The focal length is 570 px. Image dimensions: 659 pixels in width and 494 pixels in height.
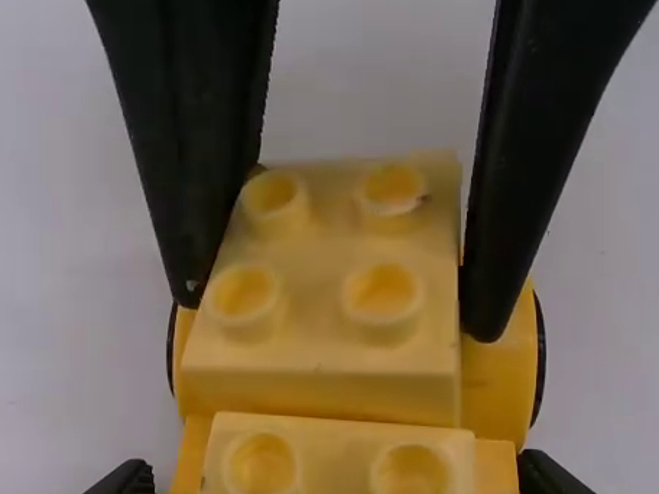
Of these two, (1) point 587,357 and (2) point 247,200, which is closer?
(2) point 247,200

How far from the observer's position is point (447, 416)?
0.218 feet

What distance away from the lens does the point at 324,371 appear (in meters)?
0.065

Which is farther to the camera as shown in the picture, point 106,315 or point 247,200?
point 106,315

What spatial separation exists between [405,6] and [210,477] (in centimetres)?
17.2

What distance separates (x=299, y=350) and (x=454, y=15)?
15.7 cm

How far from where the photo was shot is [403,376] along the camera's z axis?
0.065 m

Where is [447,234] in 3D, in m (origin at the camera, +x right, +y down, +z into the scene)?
(0.015, -0.002, 0.074)

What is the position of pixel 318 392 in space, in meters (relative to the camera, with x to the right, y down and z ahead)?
(-0.001, 0.017, 0.067)

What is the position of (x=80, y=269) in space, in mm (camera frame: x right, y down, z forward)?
(-57, 5, 128)

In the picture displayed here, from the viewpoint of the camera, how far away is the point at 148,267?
12.8 centimetres

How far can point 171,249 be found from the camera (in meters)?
0.074

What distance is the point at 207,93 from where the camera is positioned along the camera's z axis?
0.223 feet

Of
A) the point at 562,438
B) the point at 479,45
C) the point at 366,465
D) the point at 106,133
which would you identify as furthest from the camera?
the point at 479,45

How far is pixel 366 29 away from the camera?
18.5 cm

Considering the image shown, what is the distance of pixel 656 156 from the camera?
147 mm

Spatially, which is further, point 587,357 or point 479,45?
point 479,45

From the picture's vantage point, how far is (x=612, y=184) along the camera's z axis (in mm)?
142

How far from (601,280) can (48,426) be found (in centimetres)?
11.9

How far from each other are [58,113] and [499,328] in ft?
0.463

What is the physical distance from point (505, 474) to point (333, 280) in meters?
0.038

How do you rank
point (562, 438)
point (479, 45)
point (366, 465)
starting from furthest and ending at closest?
point (479, 45), point (562, 438), point (366, 465)
